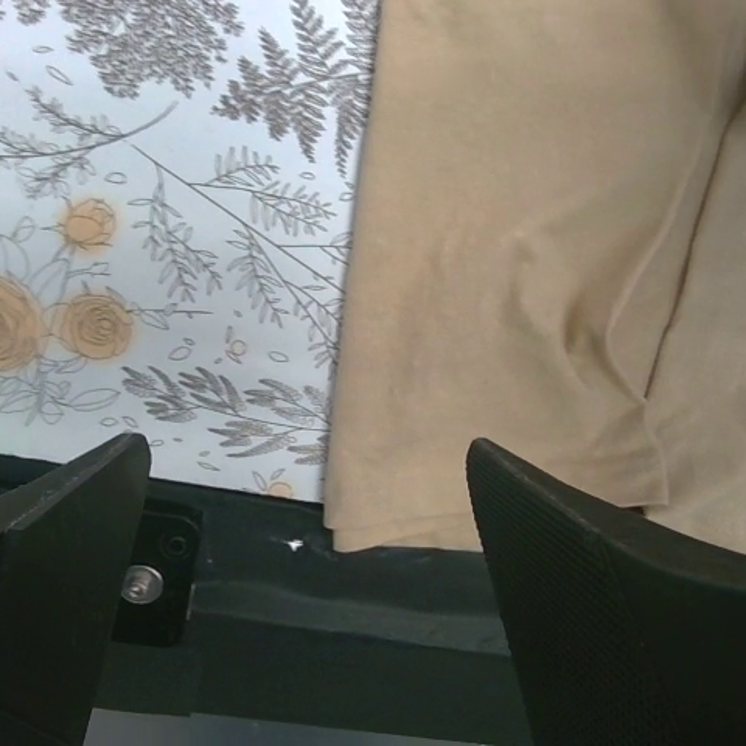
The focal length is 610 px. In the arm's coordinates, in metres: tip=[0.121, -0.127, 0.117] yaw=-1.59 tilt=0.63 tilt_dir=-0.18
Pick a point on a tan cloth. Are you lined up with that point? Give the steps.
Tan cloth: pixel (546, 162)
Going straight down, the gripper lands at: (277, 358)
Error right in the image ≈ 0.104 m
Error up in the image ≈ 0.077 m
Image right, in the arm's axes = (cos(yaw), sin(yaw)) = (cos(-1.59), sin(-1.59)) = (-0.019, -1.000)
Image up, in the arm's axes = (-sin(yaw), cos(yaw)) = (1.000, -0.019)
Move = error right × image right + error up × image up = 0.104 × (-0.019, -1.000) + 0.077 × (1.000, -0.019) = (0.075, -0.105) m
New position = tip + move = (0.121, -0.127) + (0.075, -0.105) = (0.196, -0.232) m
Distance to move = √(0.075² + (-0.105)²) = 0.129 m
Lined up (within 0.02 m)? 0.129 ≥ 0.02, so no
